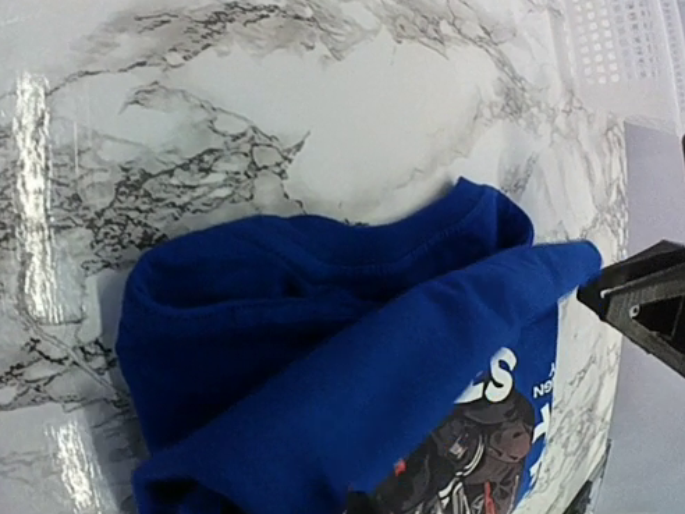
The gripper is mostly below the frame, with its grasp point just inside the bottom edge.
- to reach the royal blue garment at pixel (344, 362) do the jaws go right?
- Yes
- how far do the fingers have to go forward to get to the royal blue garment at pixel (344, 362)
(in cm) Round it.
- About 4 cm
